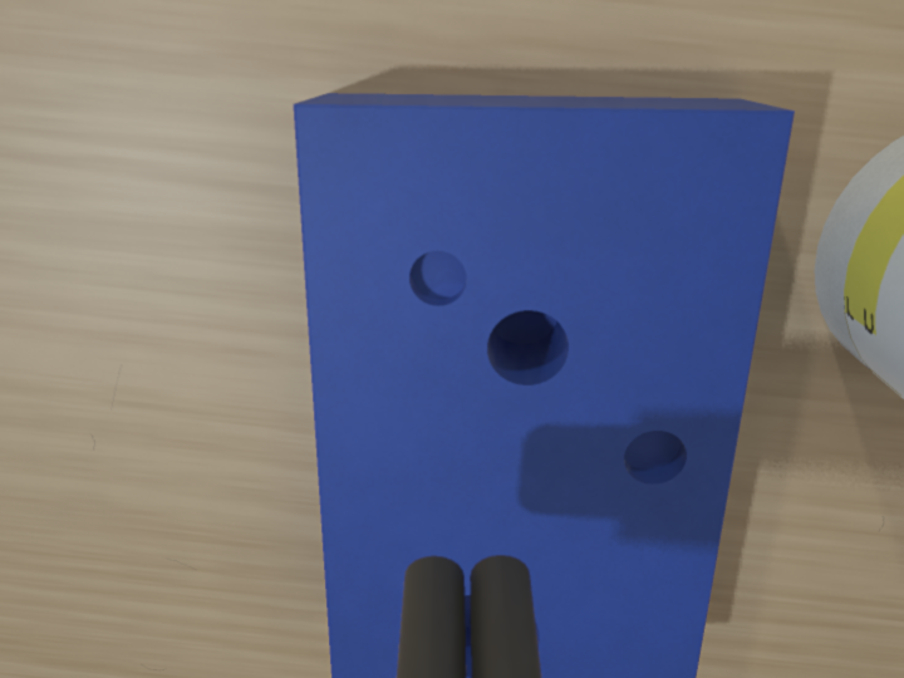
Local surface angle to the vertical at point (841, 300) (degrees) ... 1 deg
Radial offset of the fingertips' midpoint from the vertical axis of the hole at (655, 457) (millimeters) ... 38 mm
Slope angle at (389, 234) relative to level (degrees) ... 0 deg
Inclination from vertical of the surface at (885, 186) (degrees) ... 1 deg
